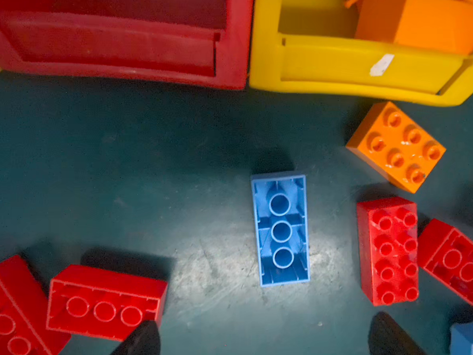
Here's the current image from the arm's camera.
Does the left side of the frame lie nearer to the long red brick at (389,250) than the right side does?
no
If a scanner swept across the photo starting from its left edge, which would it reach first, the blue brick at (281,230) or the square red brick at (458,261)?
the blue brick
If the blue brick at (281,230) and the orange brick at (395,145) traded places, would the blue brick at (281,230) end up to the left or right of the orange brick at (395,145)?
right
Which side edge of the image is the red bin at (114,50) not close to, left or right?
right
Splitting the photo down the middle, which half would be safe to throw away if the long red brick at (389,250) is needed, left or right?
left
